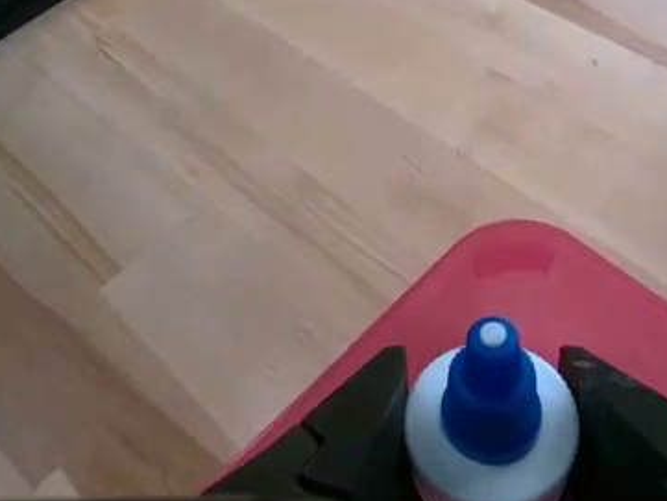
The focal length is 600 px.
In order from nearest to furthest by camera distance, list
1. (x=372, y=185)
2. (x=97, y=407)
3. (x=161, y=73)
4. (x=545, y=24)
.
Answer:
(x=97, y=407)
(x=372, y=185)
(x=545, y=24)
(x=161, y=73)

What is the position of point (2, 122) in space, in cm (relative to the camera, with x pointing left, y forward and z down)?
(15.1, 30.7, -5.9)

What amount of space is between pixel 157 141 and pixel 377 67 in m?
0.102

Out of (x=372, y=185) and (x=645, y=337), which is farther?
(x=372, y=185)

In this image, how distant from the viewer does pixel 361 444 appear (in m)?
0.069

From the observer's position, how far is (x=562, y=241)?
13.4 cm

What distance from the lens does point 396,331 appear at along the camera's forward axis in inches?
5.32

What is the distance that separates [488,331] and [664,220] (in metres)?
0.161

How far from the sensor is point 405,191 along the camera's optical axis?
23.3 centimetres

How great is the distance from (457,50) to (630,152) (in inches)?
3.62

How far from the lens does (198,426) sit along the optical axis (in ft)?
0.670

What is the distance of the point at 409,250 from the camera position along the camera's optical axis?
0.219 meters

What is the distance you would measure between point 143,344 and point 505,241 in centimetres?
14.3

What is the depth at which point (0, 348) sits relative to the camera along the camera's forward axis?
0.788 feet

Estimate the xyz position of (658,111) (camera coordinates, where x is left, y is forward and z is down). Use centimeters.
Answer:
(-13.0, 22.4, -5.6)

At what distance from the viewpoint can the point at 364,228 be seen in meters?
0.229

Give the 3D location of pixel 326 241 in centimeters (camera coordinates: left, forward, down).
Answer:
(0.2, 23.0, -0.3)

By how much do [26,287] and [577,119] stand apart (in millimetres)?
227

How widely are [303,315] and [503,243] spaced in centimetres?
9.5

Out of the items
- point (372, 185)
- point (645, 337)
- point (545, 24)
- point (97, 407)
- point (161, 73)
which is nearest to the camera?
point (645, 337)

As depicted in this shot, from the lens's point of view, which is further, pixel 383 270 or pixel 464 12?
pixel 464 12

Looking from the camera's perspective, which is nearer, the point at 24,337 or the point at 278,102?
the point at 24,337

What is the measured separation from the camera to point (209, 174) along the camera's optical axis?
0.261 metres
